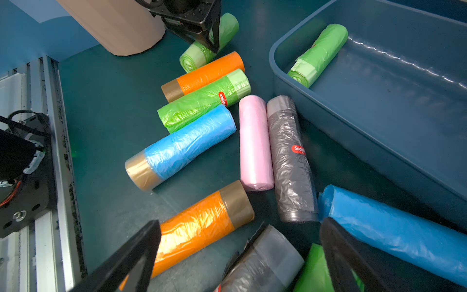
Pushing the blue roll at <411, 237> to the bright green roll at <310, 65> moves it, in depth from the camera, farther
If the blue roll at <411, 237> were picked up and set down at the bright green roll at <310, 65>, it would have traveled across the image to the left.
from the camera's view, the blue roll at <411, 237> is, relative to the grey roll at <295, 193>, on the right.
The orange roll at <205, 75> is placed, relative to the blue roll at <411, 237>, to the left in this shot.
